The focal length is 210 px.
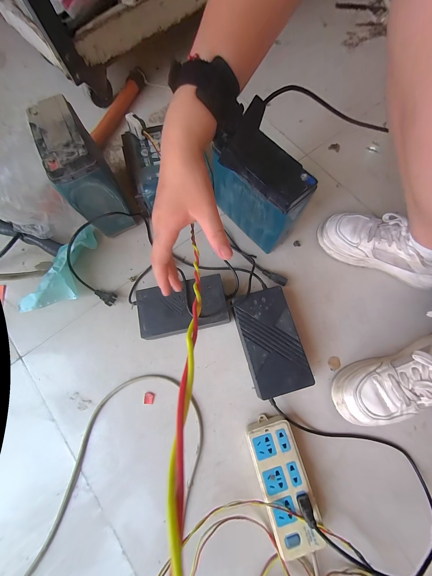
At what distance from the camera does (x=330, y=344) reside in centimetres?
41.9

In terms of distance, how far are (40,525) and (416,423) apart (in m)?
0.679

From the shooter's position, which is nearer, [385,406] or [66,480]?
[385,406]

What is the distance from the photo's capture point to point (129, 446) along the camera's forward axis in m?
0.376

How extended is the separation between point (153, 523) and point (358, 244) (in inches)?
24.20

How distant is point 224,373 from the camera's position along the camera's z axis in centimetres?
41.1

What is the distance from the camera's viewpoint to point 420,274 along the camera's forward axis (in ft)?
1.309

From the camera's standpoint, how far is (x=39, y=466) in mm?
384

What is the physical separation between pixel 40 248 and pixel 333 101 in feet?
2.765

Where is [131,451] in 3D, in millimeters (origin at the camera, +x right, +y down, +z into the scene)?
(-148, 290, 373)

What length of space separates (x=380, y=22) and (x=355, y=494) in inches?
47.05

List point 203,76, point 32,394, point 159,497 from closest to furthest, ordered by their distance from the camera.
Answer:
point 203,76, point 159,497, point 32,394

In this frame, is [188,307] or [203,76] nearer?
[203,76]

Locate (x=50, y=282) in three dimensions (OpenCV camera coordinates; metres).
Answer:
(-0.313, -0.008, 0.421)

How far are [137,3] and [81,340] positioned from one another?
27.64 inches

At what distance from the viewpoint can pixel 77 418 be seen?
399 millimetres

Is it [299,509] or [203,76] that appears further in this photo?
[299,509]

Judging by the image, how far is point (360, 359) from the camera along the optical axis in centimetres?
40.4

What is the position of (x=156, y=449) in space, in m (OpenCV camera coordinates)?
(-0.105, 0.287, 0.371)

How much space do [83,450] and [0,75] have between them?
3.140ft

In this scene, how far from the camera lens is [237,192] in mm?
399

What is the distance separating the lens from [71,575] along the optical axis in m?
0.335

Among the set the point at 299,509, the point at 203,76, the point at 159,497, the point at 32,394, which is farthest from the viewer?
the point at 32,394
